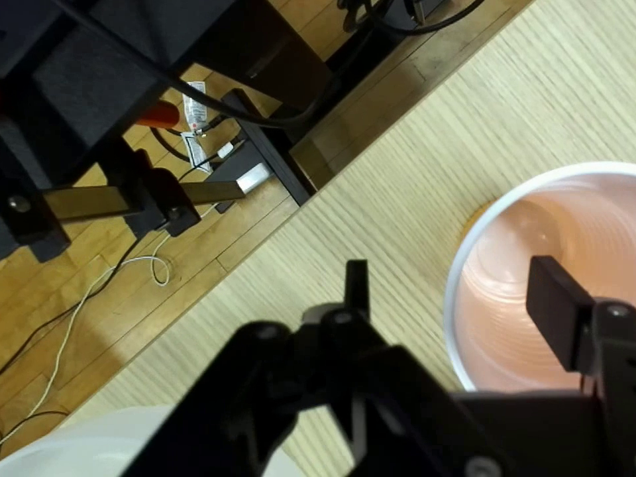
Operator: Can you tell how far the surface at (99, 368) is from the camera in centimeters? Just the number.
Robot: 125
Operator: please estimate depth for the surface at (454, 130)
Answer in centimeters. Just the number.
Robot: 26
Operator: Say which is more distant from the camera: the surface at (166, 260) or the surface at (539, 259).
Robot: surface at (166, 260)
Operator: how far between the surface at (166, 260) and the surface at (99, 368)
Answer in centimeters. Just the number.
Robot: 33
Operator: Is the surface at (108, 301) nearer the camera than the surface at (281, 75) is? (Y/N)
Robot: N
Operator: please estimate depth for the surface at (131, 380)
Answer in centimeters. Just the number.
Robot: 31
